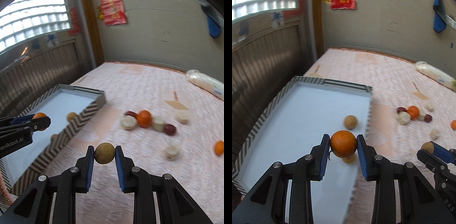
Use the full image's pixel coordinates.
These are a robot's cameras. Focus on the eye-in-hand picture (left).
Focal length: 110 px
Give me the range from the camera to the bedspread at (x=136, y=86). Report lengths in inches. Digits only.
13.9
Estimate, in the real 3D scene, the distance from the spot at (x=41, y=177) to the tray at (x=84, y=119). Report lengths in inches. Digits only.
7.0
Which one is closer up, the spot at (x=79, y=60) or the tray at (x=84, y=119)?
tray at (x=84, y=119)
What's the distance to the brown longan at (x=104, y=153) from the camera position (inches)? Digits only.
4.2
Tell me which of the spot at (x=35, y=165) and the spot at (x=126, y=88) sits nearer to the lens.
spot at (x=35, y=165)
